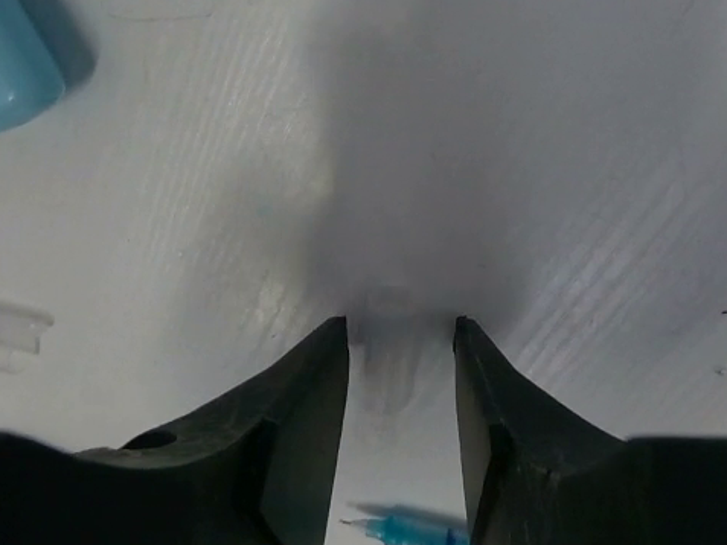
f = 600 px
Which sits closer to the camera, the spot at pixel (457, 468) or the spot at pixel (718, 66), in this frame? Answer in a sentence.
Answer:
When the spot at pixel (457, 468) and the spot at pixel (718, 66) are compared by distance to the camera, the closer is the spot at pixel (718, 66).
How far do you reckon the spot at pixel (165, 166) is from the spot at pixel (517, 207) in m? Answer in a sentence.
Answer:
distance from the spot at pixel (165, 166) to the spot at pixel (517, 207) is roughly 0.08 metres
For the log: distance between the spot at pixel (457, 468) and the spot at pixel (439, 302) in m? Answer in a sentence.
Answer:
The vector from the spot at pixel (457, 468) to the spot at pixel (439, 302) has a length of 0.05 metres.
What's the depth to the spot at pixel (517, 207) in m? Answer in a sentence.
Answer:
The scene depth at the spot at pixel (517, 207) is 0.13 metres.
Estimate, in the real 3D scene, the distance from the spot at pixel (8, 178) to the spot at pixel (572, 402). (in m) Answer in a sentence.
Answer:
The segment joining the spot at pixel (8, 178) and the spot at pixel (572, 402) has a length of 0.15 metres.
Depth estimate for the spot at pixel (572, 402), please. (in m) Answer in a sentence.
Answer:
The spot at pixel (572, 402) sits 0.15 metres from the camera.
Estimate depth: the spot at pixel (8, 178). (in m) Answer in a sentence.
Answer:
The spot at pixel (8, 178) is at a depth of 0.15 metres.
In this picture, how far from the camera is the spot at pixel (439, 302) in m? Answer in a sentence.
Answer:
The camera sees the spot at pixel (439, 302) at a depth of 0.14 metres.
